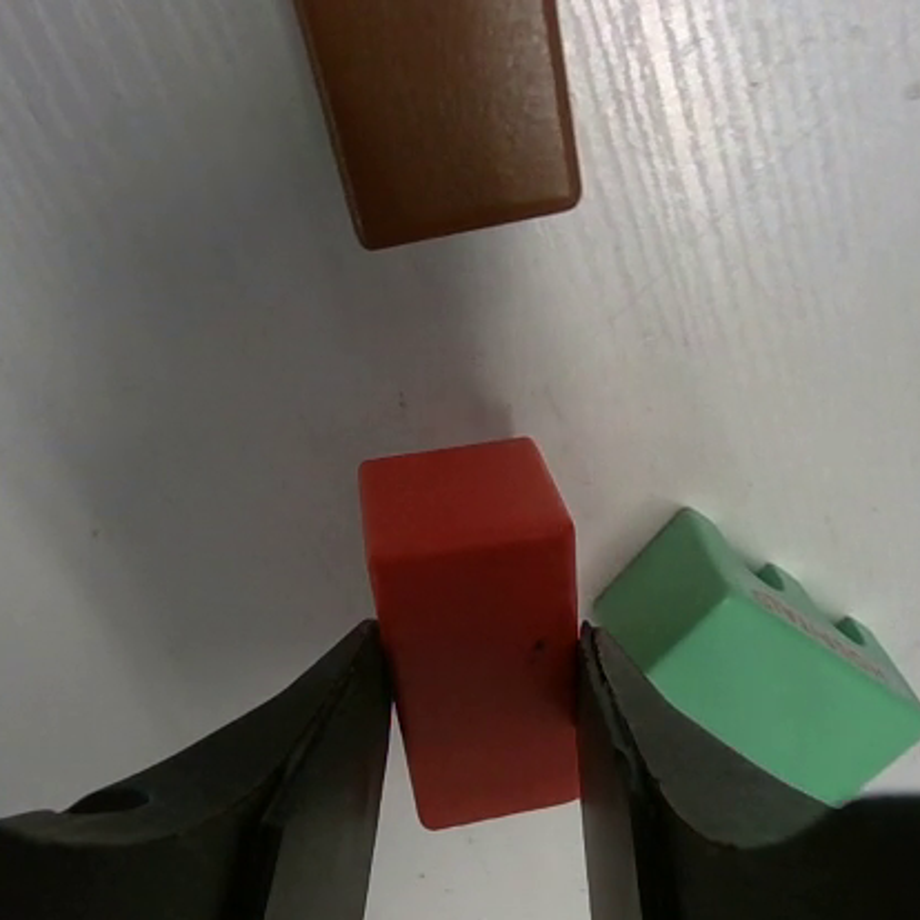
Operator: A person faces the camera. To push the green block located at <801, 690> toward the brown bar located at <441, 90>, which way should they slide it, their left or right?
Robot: Right
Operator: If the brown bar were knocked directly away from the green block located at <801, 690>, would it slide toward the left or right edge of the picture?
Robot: Left
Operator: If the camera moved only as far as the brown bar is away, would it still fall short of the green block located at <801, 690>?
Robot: Yes
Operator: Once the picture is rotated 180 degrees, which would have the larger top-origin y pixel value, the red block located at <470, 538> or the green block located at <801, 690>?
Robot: The red block
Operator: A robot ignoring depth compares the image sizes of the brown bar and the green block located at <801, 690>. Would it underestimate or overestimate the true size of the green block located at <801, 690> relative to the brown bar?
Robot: Underestimate
